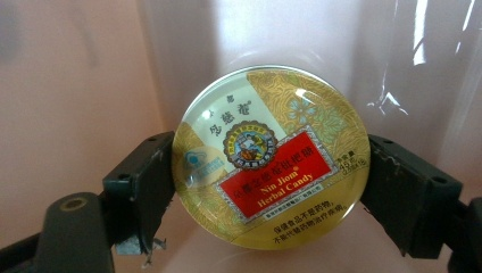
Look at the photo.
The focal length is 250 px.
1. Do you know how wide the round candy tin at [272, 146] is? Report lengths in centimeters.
7cm.
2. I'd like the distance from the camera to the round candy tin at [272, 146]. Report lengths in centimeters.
8cm.
